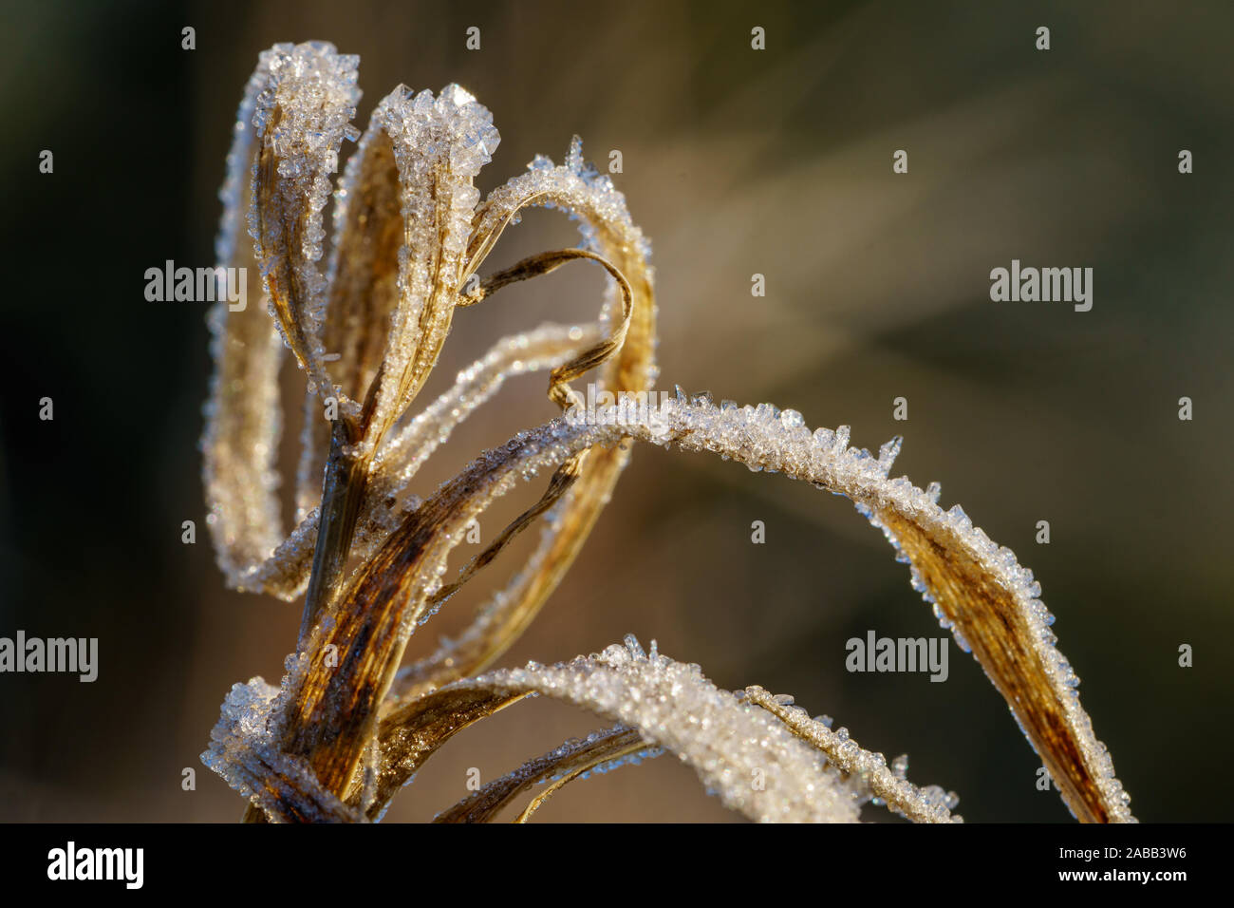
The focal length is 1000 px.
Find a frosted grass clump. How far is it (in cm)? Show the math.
Pixel: (410, 539)
Edges: (217, 250), (1121, 821)
Size in the image = √((1121 − 217)² + (821 − 250)²) = 1069 px
Real size ≈ 7.0 cm
Depth = focal length × real size / size in the image = 1000 × 7.0 / 1069 = 6.5 cm
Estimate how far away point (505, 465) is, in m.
0.062
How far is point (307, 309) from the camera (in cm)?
6.5
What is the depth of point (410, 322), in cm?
6.4
